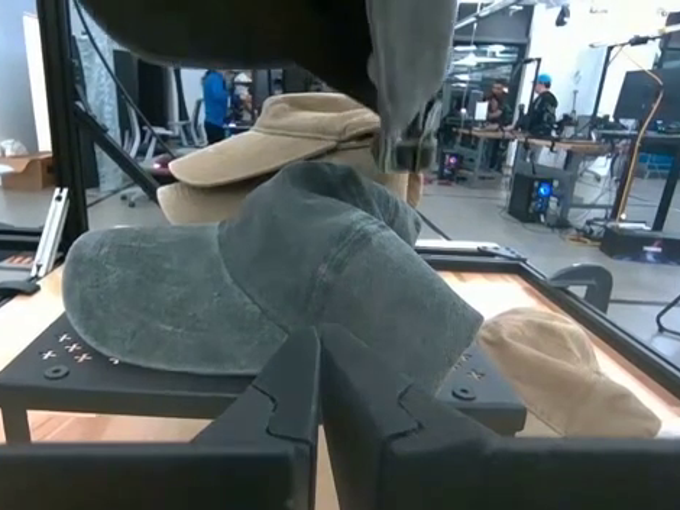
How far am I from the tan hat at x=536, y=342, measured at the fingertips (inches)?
14.1 inches
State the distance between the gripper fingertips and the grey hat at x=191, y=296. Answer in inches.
4.5 inches
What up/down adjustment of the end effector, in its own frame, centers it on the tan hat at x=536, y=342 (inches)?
down: 5.8 inches
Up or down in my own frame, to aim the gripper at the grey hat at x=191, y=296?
down
